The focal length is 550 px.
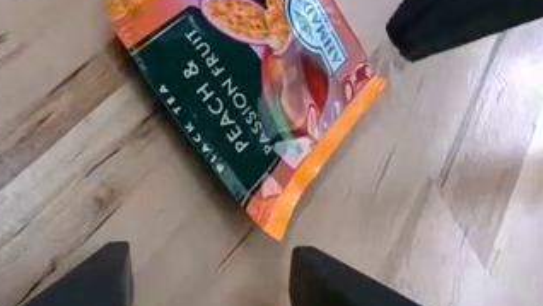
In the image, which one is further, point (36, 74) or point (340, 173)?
point (340, 173)

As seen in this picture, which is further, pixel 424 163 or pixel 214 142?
pixel 424 163

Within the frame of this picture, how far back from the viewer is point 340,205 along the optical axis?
0.161 metres

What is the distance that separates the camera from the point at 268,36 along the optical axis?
14.4 centimetres

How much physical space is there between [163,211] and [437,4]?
0.256 ft

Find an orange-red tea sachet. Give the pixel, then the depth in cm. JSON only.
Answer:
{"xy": [250, 50], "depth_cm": 13.8}

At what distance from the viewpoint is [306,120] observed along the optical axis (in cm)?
14.9

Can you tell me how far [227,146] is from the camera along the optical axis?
0.128m

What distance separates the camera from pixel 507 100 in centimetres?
25.5

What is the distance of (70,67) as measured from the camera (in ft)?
0.355

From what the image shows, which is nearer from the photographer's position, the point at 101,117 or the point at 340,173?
the point at 101,117

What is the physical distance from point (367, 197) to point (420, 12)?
57 millimetres

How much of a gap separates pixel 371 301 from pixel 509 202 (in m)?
0.172

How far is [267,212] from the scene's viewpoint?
0.133 metres

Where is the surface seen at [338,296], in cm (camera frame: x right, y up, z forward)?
(1.0, -2.2, 8.5)

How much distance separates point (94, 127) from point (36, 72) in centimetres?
1.6

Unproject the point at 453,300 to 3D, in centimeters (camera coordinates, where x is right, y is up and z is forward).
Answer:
(5.9, -4.9, 19.3)

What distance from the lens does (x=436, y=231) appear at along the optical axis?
0.194 meters
